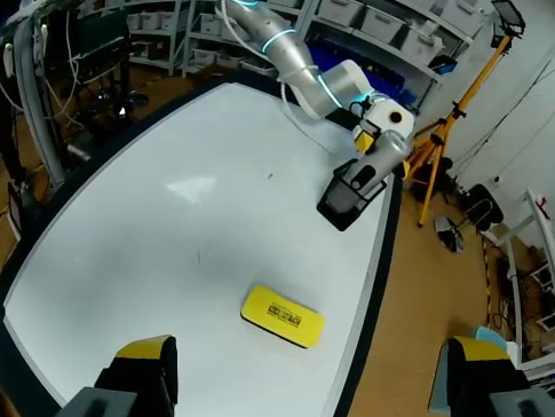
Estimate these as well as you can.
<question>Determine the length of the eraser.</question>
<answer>Around 0.112 m.</answer>
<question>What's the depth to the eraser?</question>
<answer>Around 0.306 m.</answer>
